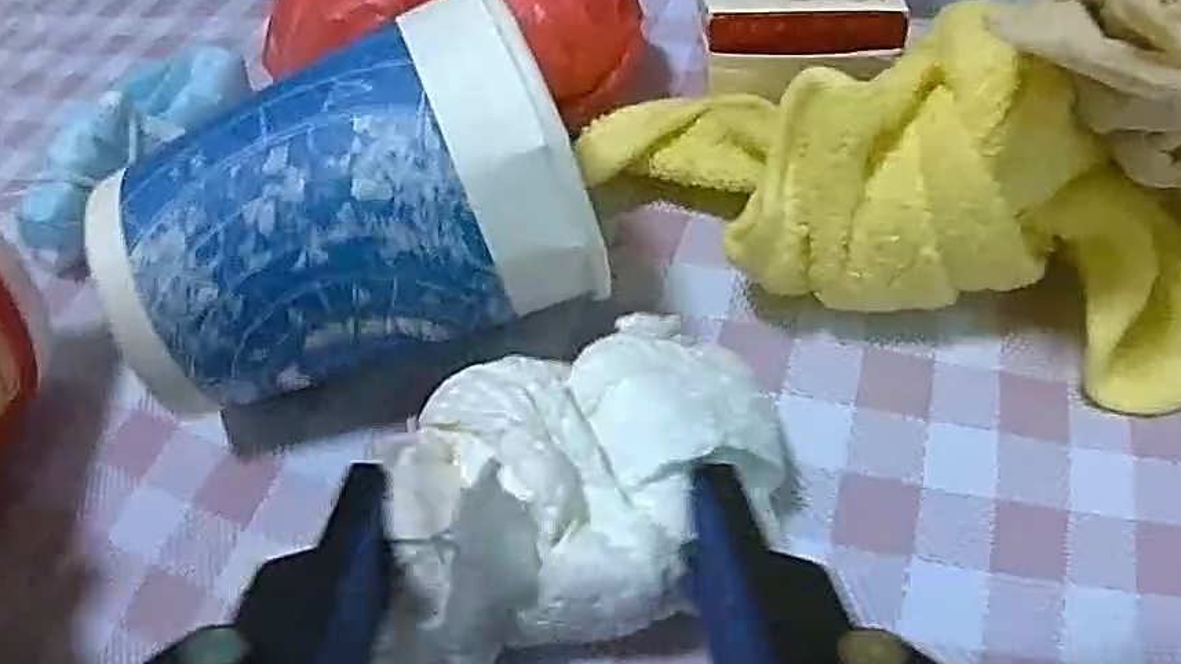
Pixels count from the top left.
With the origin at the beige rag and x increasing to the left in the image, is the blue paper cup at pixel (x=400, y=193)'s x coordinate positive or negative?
Positive
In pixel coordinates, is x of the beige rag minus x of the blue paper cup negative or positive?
Positive
